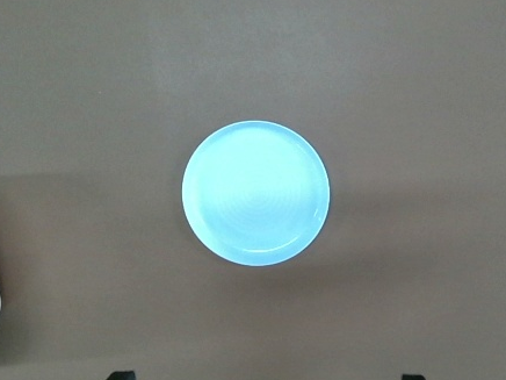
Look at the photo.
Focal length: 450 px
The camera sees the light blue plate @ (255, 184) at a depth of 57.2cm.
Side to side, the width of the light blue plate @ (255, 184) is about 18.4cm.
